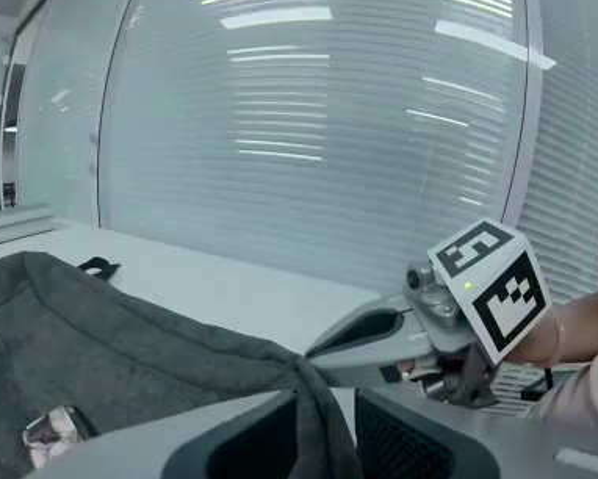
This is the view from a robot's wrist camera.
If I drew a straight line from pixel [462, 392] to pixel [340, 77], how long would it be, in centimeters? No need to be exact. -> 53
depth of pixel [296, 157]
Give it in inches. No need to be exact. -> 19
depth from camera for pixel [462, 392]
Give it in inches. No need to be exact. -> 5
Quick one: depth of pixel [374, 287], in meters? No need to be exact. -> 0.47
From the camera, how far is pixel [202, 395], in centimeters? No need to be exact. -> 14
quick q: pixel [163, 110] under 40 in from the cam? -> Yes
